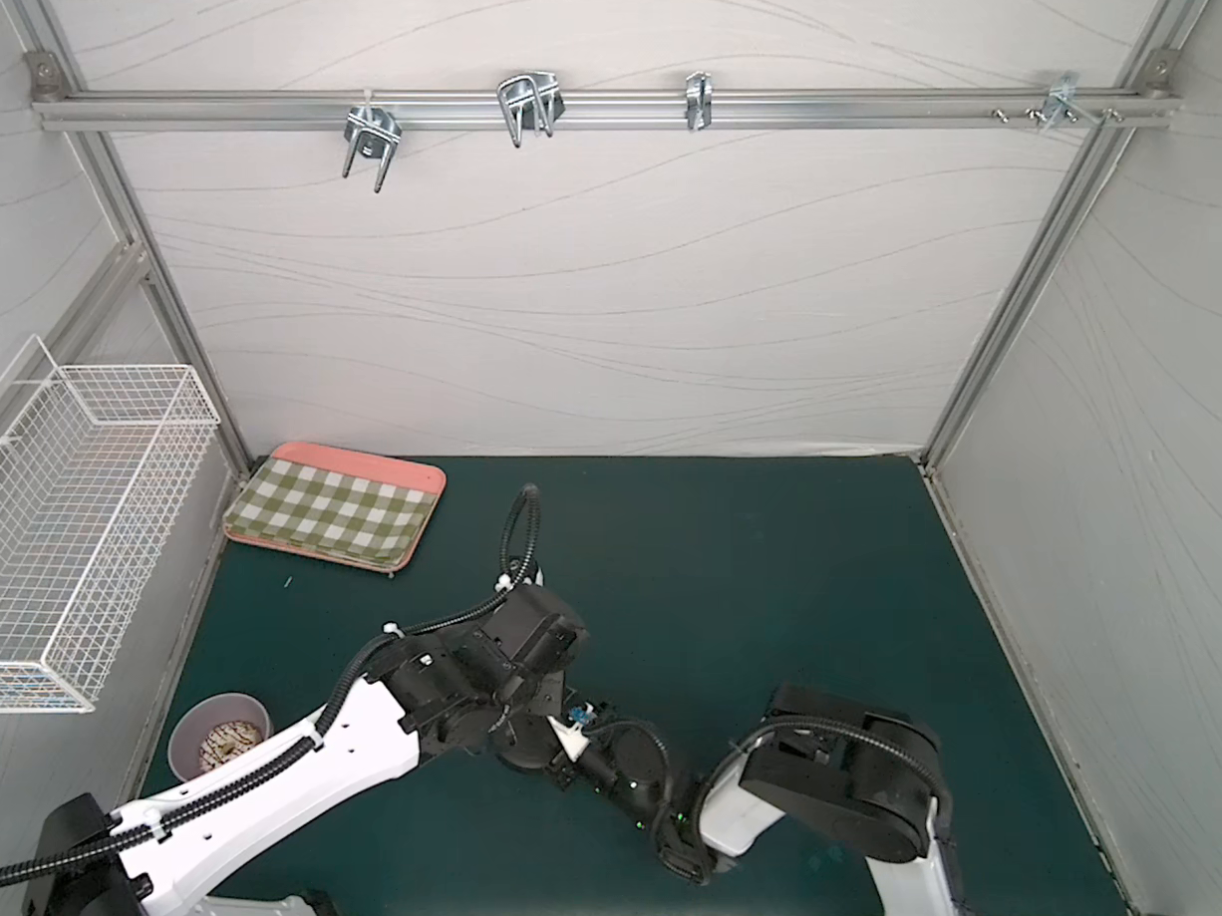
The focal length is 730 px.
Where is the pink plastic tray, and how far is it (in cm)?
(334, 460), 123.2 cm
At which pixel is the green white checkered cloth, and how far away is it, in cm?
(311, 509), 116.2 cm
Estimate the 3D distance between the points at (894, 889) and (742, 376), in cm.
78.3
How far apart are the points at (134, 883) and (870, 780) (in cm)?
47.1
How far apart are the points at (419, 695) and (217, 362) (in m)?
0.82
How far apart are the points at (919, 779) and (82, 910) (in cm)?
51.1
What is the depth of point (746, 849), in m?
0.69
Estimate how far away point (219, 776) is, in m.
0.45
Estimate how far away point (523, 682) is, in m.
0.58
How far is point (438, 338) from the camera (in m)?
1.09
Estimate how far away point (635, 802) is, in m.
0.73
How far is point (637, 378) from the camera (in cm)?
116.6
